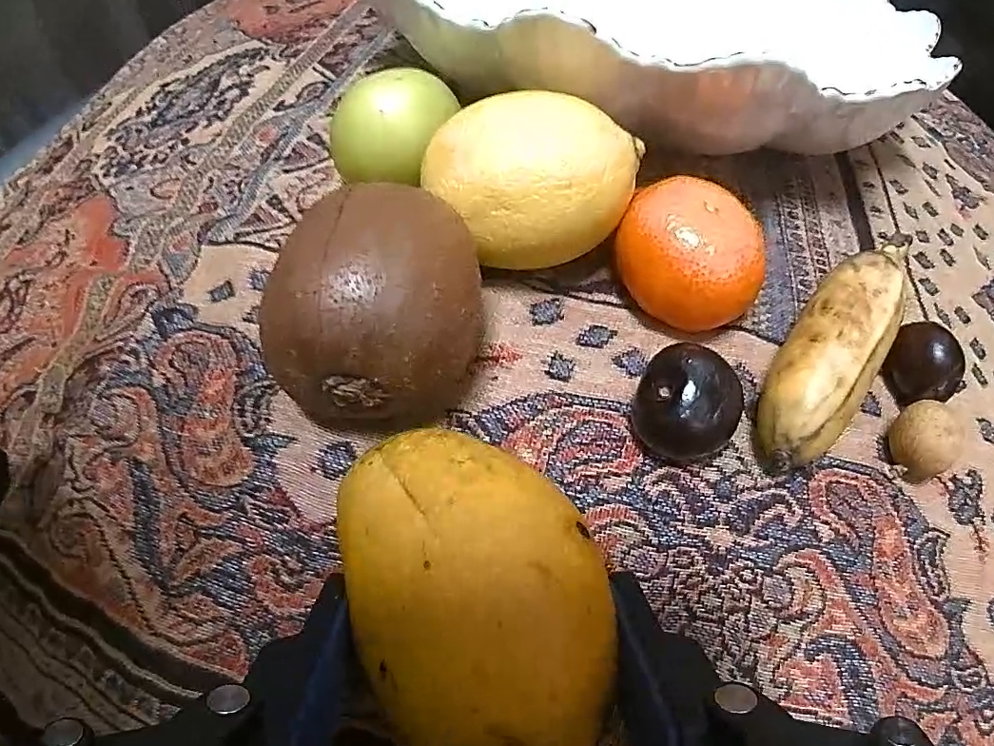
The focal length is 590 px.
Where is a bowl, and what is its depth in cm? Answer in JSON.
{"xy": [661, 81], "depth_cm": 14.6}
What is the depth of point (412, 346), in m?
0.124
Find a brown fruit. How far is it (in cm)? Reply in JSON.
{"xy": [370, 305], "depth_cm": 12.1}
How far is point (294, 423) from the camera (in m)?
0.153
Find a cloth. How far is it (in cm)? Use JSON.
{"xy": [898, 586], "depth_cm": 12.5}
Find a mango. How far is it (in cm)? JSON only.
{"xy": [476, 615], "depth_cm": 8.9}
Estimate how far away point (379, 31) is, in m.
0.266
